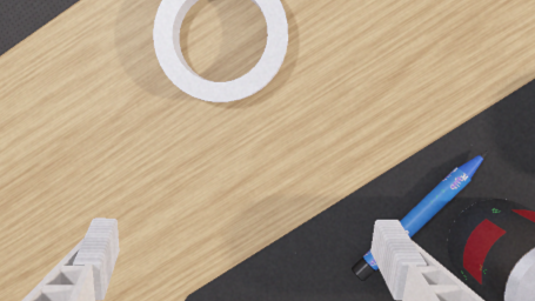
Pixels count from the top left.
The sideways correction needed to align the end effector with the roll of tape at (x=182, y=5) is 3.6 cm left.
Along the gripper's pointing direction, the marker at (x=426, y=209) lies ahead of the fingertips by 19.5 cm.
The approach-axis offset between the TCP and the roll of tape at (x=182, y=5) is 26.4 cm.
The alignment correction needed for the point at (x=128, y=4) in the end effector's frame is 8.4 cm left and 3.3 cm up.
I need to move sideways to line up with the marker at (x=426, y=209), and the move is 15.1 cm right.
